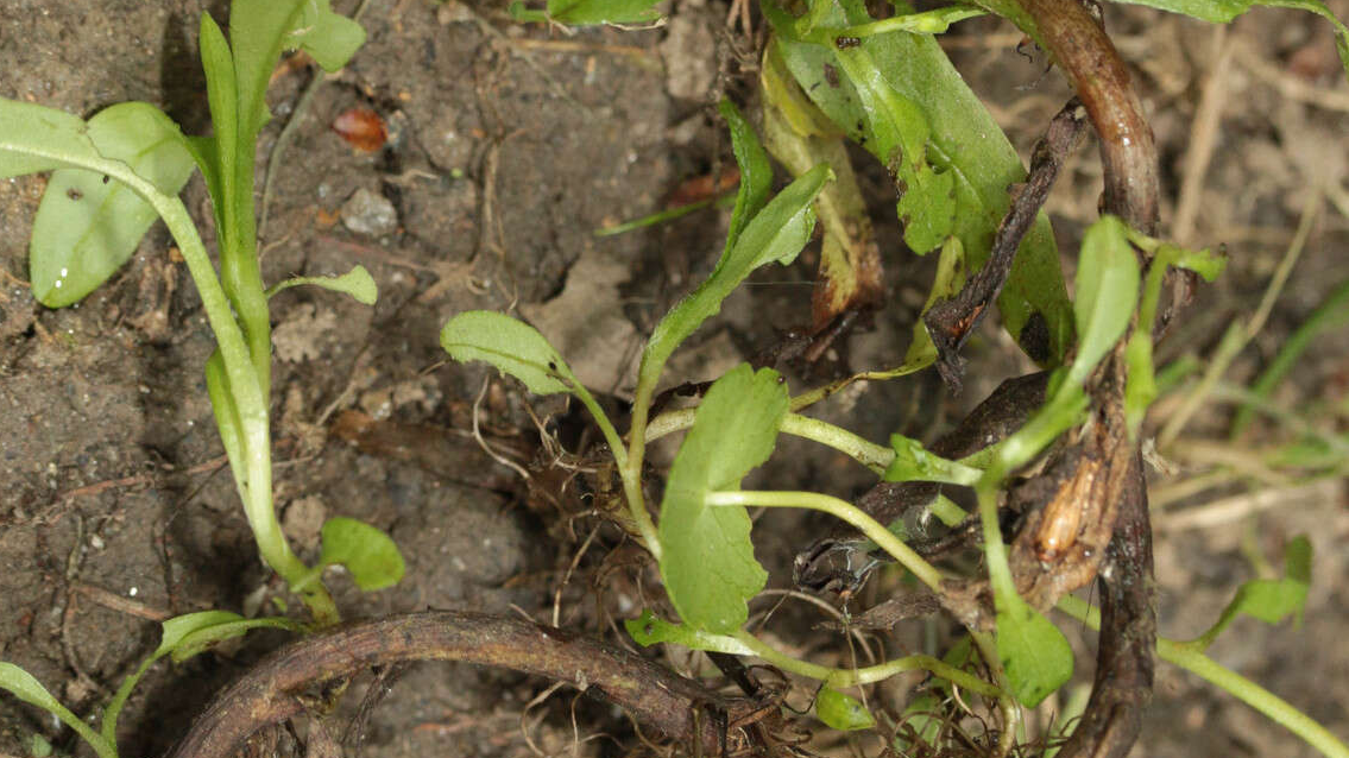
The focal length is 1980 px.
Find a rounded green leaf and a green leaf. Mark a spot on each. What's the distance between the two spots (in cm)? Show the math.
Rounded green leaf: at (712, 531), depth ≈ 17.3 cm
Green leaf: at (932, 149), depth ≈ 18.9 cm
Difference in the image plane ≈ 4.1 cm
Depth difference = 18.9 - 17.3 = 1.6 cm
Total distance = √(difference in the image plane² + depth difference²) = √(4.1² + 1.6²) = 4.4 cm
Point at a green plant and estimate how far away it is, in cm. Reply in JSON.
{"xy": [146, 193], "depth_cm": 18.1}
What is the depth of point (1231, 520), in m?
0.243
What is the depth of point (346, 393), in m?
0.197
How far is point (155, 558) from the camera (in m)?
0.192
